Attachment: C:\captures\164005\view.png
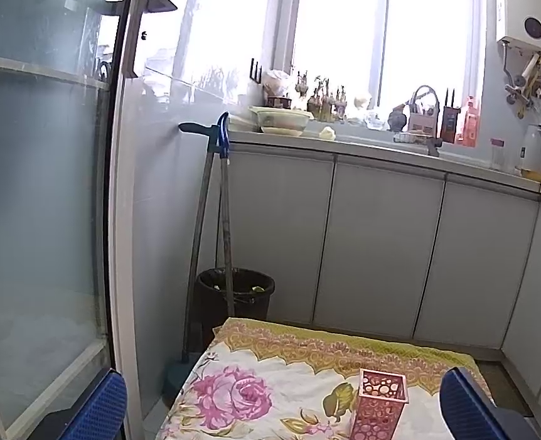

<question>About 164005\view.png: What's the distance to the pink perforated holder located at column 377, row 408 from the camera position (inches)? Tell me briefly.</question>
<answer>Maybe 20.1 in.</answer>
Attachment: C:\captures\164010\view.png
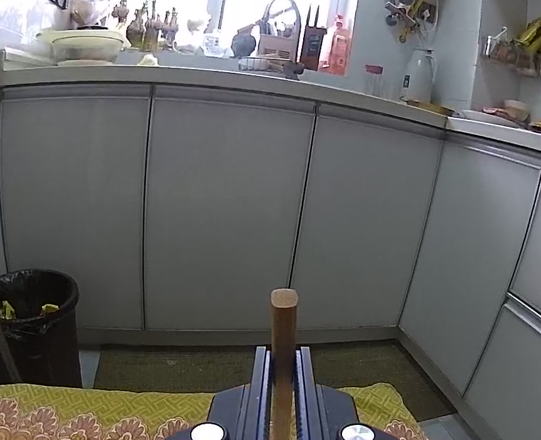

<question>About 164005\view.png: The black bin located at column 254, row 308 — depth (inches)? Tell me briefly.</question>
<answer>46.3 in.</answer>
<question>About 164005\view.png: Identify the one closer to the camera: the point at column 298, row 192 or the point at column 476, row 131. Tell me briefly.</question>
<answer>The point at column 298, row 192 is in front.</answer>
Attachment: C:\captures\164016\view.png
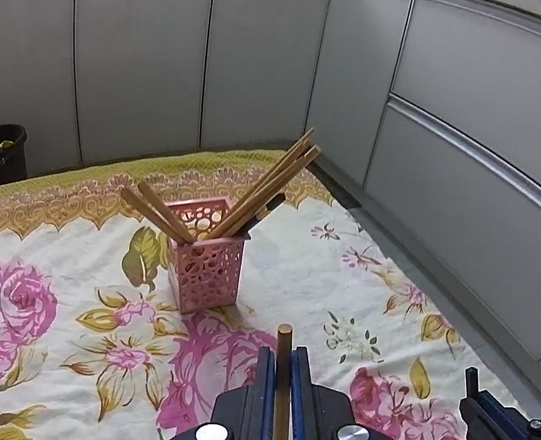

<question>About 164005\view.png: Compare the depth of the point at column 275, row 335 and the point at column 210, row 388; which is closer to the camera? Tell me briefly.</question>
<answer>The point at column 210, row 388 is nearer the lens.</answer>
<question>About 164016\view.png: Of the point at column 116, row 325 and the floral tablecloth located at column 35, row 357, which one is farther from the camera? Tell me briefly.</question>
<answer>Probably the point at column 116, row 325.</answer>
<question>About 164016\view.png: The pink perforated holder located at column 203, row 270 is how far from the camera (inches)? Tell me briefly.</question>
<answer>About 15.2 in.</answer>
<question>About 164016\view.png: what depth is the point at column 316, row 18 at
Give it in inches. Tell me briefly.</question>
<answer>Its depth is about 46.9 in.</answer>
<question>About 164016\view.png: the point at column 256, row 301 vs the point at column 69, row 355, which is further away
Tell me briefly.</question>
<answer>Farther: the point at column 256, row 301</answer>
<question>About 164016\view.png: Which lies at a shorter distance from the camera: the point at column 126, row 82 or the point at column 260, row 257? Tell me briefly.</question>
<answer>Closer: the point at column 260, row 257</answer>
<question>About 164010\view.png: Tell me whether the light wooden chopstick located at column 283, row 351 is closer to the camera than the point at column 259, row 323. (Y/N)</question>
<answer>Y.</answer>
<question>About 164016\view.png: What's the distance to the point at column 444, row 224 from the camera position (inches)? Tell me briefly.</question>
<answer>Somewhere near 36.0 in.</answer>
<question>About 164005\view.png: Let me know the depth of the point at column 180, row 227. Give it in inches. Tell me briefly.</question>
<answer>Depth: 42.8 in.</answer>
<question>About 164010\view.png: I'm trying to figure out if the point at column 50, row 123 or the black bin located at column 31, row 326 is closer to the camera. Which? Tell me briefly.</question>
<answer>Should be the black bin located at column 31, row 326.</answer>
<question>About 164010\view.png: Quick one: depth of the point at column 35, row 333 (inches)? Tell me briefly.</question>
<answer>Looks like 24.7 in.</answer>
